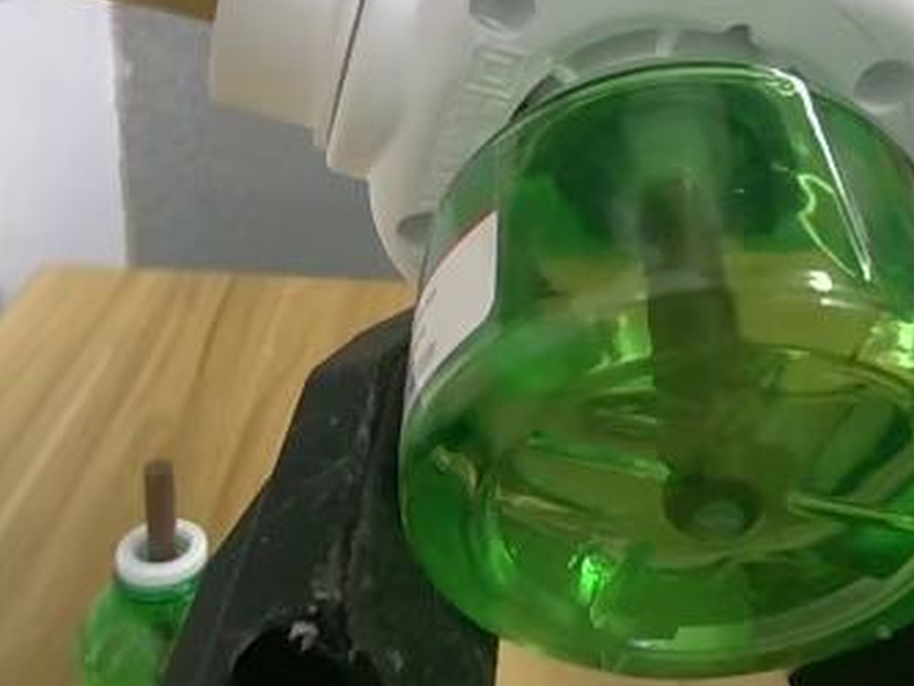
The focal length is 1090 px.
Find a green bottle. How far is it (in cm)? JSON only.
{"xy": [717, 437], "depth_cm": 7.0}
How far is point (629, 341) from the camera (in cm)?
6.5
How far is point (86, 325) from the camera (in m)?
0.443
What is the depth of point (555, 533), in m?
0.074
